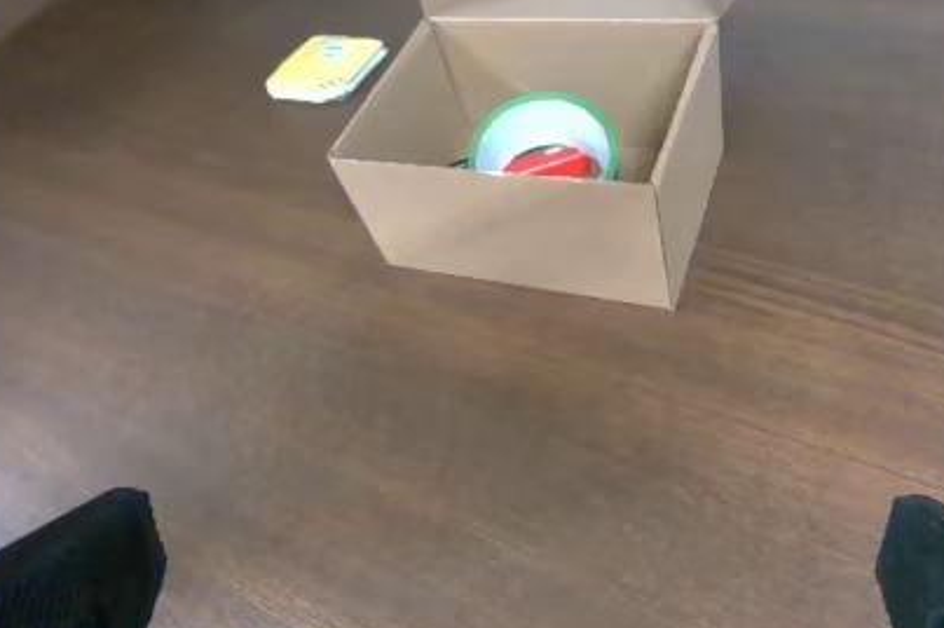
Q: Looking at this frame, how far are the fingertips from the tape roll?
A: 39.1 cm.
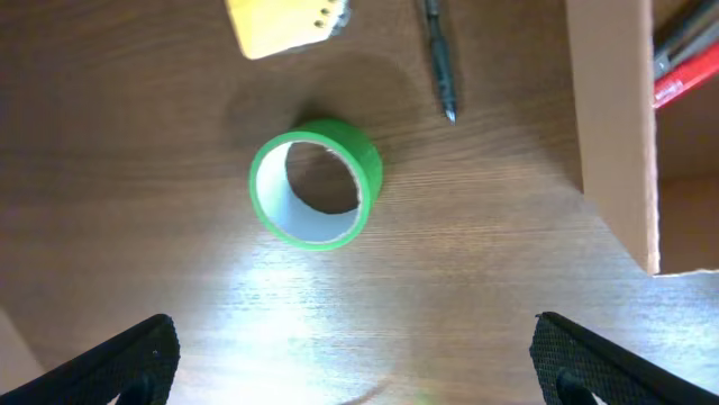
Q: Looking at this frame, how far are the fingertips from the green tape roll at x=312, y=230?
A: 19.6 cm.
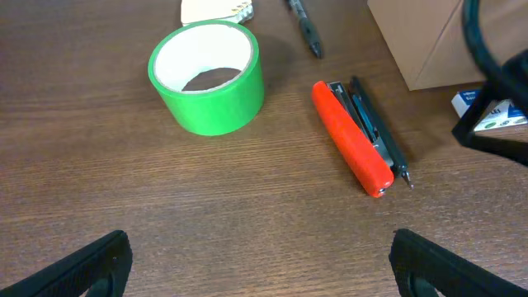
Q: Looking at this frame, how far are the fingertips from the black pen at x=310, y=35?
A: 24.0 cm.
